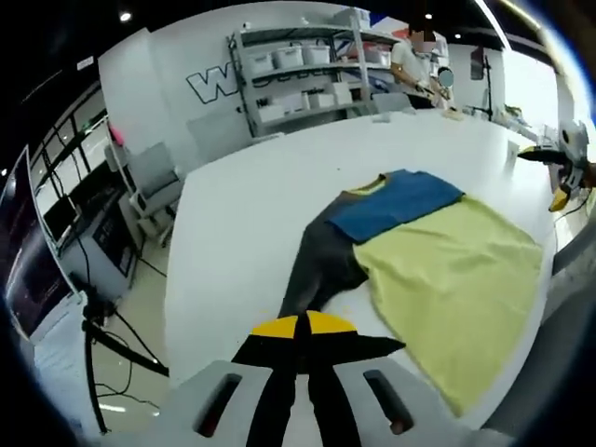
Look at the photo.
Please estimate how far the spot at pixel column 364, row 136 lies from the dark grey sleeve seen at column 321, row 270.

0.686m

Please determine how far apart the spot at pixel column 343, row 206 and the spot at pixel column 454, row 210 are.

0.238m

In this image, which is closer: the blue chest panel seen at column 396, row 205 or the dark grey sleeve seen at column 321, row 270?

the dark grey sleeve

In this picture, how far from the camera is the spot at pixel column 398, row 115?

1.078m

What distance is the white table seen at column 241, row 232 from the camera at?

0.394m

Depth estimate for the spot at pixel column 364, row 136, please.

0.749m

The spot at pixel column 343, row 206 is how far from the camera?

0.382m

